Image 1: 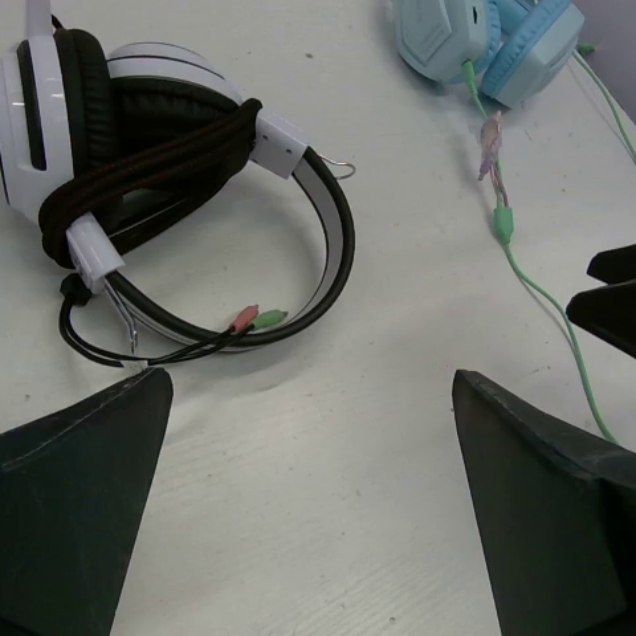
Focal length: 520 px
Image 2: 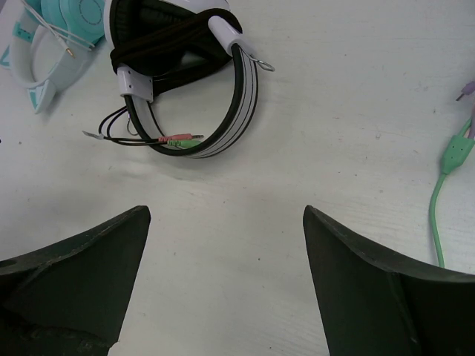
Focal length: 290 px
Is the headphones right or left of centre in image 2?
left

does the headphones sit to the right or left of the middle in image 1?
right

